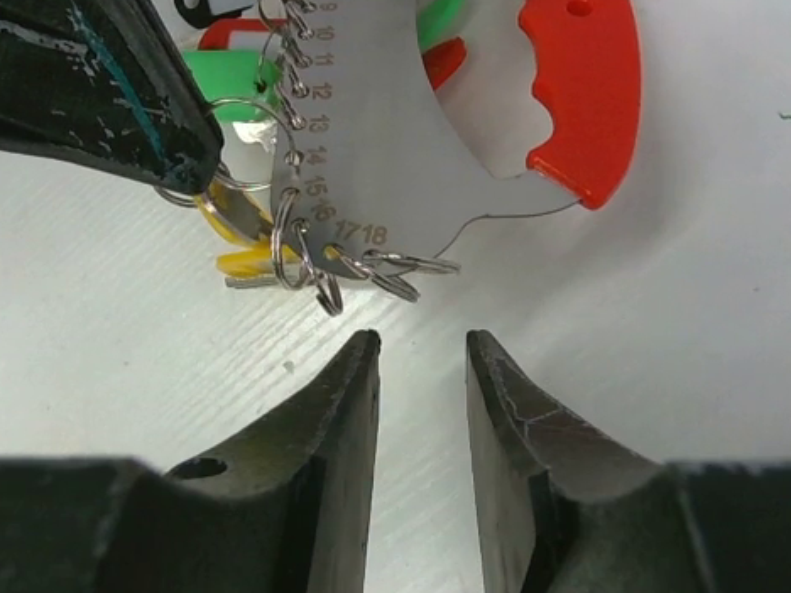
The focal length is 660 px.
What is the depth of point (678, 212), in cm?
18.1
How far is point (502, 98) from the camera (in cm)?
19.6
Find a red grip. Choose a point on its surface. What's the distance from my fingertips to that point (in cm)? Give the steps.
Where the fingertips would meet: at (422, 342), depth ≈ 14.9 cm
Red grip: at (575, 19), depth ≈ 16.9 cm
Forward = object depth − fingertip depth = 16.9 − 14.9 = 2.0 cm
Right of the fingertips ≈ 3.9 cm
Down from the fingertips ≈ -8.1 cm
Straight-line distance = √(forward² + right² + down²) = √(2.0² + 3.9² + (-8.1)²) = 9.2 cm
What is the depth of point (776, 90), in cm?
18.0
